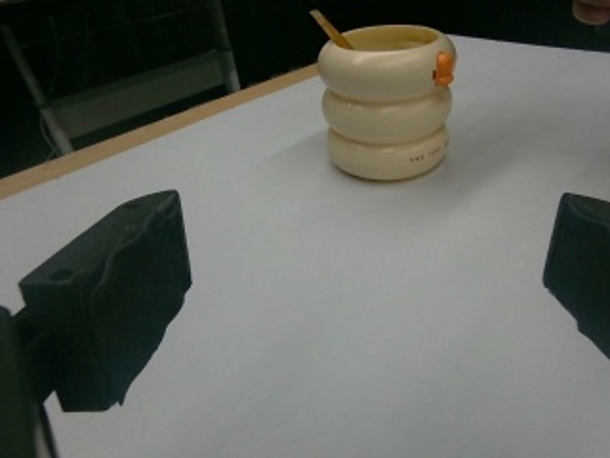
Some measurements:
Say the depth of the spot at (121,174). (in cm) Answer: Maybe 39.7 centimeters.
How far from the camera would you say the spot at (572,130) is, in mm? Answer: Its depth is about 367 millimeters.
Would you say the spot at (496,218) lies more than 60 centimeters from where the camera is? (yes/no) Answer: No
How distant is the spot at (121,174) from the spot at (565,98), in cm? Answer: Approximately 46.2 centimeters.
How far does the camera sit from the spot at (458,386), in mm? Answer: Its depth is about 184 millimeters.
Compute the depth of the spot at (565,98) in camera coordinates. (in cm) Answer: It's about 42.6 centimeters away.
